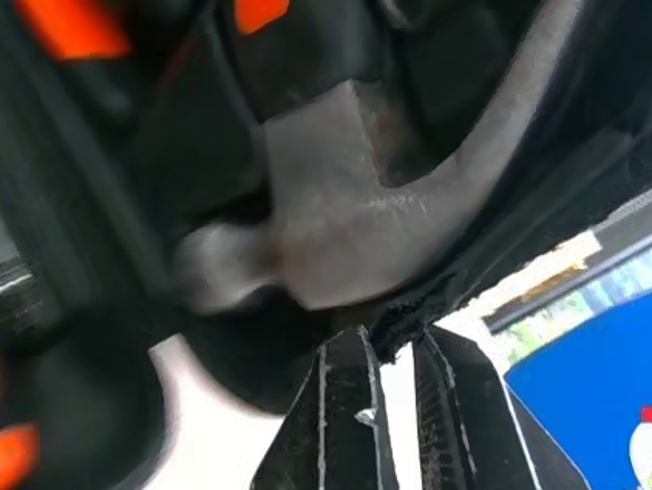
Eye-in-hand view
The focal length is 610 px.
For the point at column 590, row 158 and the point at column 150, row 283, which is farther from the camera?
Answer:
point at column 150, row 283
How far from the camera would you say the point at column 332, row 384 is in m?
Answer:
0.07
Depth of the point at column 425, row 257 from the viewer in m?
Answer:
0.09
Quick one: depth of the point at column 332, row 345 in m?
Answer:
0.08
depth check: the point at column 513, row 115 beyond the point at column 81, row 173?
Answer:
no
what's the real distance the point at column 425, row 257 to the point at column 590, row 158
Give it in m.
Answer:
0.03
